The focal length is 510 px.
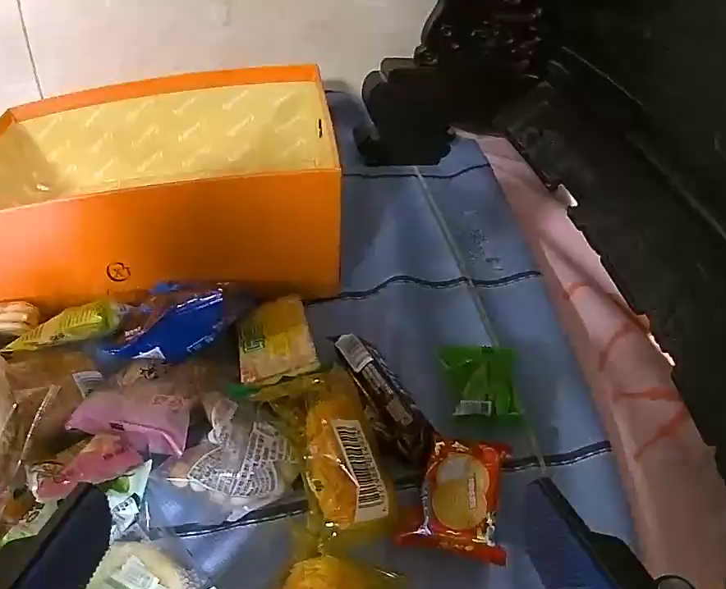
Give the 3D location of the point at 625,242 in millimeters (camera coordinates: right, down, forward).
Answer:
(209, -45, 363)

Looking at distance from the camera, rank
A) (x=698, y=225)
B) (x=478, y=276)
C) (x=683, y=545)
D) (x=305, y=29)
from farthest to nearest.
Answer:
(x=305, y=29), (x=478, y=276), (x=698, y=225), (x=683, y=545)

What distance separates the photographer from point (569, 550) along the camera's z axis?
0.08m

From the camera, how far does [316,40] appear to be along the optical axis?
0.53 metres

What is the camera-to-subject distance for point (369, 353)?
31.4cm

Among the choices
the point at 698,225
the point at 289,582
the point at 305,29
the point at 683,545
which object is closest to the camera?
the point at 289,582

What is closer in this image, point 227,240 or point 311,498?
point 311,498

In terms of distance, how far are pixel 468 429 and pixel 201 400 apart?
0.552 ft

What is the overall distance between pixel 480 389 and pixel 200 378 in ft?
0.58

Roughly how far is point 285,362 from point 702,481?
315mm

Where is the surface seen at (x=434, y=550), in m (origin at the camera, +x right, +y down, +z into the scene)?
(0.042, 0.139, 0.250)

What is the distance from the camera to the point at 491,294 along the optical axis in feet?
1.34

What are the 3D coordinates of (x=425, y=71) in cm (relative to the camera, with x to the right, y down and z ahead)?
(6.9, -23.3, 49.1)

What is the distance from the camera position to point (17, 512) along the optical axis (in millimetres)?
215

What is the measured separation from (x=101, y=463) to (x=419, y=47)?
0.47 metres

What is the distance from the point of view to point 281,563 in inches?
9.43

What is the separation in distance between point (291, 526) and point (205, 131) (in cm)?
41.1

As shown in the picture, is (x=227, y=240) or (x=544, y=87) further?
(x=544, y=87)

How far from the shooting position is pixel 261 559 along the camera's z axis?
240 mm

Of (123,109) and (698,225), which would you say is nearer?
(698,225)

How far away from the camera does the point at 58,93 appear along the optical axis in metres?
0.50

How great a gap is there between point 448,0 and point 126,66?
365 millimetres

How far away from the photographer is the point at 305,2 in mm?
495
